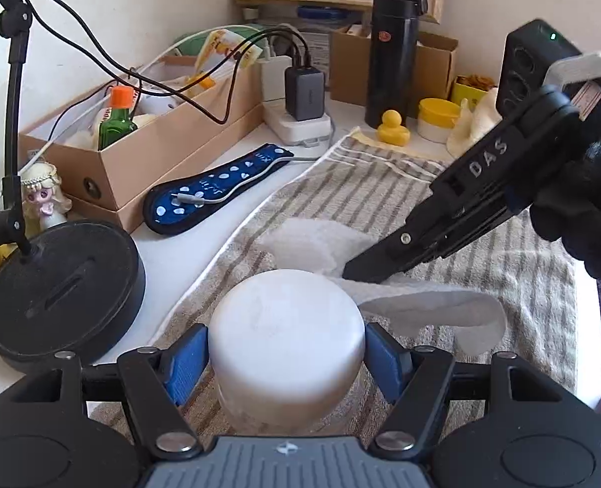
The depth at the power strip at [301, 127] is 46 cm.
Taking the white-lidded container at [284, 333] as the reference, the yellow duck at [392, 128] is farther away by 35 cm.
Looking through the camera, the blue dotted case at [209, 188] is about 38 cm away.
From the camera's viewpoint, the closer of the black flask at [392, 53] and point [208, 236] is point [208, 236].
Of point [460, 345] and point [333, 15], nearest the camera position is point [460, 345].
The distance between the lens and the striped towel at [515, 268] is 30 cm.
In the depth comparison of point [328, 121] and the cardboard box at [139, 148], the closer one is the cardboard box at [139, 148].
